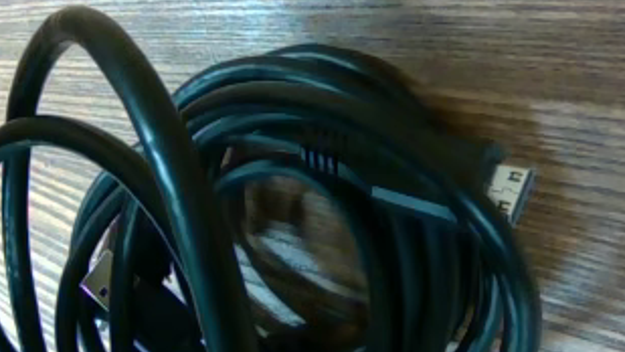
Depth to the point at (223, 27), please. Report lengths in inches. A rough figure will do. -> 7
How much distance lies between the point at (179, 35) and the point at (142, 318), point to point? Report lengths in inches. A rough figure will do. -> 3
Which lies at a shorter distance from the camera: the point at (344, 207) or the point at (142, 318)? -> point at (344, 207)
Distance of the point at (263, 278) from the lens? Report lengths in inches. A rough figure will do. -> 7
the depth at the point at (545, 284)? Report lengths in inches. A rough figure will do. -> 5
